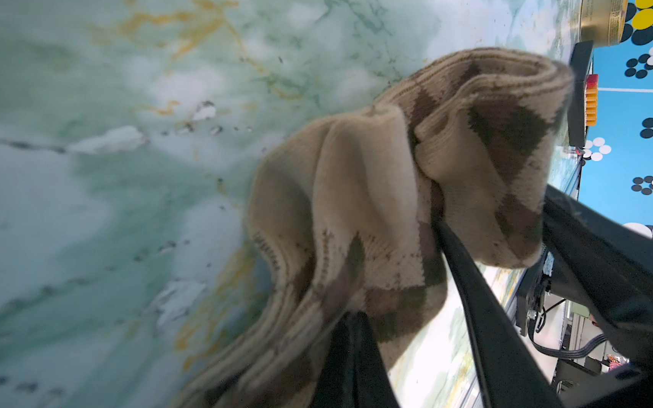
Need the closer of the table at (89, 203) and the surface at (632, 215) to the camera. table at (89, 203)
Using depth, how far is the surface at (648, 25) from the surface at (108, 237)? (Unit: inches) 27
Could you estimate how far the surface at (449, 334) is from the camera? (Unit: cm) 18
